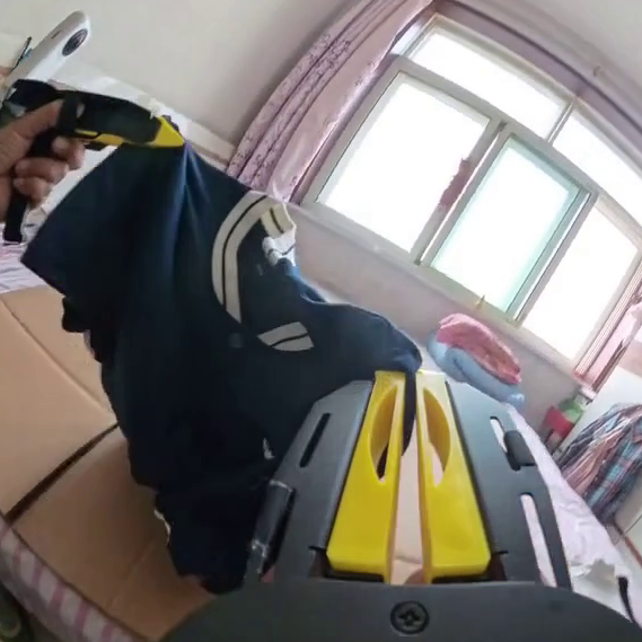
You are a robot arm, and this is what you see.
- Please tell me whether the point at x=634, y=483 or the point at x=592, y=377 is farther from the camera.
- the point at x=592, y=377
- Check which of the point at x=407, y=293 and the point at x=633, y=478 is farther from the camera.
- the point at x=407, y=293
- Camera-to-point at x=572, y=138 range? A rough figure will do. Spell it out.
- two hundred twenty-six centimetres
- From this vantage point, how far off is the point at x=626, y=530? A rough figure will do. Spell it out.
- one hundred five centimetres
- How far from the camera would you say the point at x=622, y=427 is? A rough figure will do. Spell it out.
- one hundred forty centimetres
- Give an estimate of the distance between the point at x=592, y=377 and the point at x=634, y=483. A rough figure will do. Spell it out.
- one hundred forty centimetres
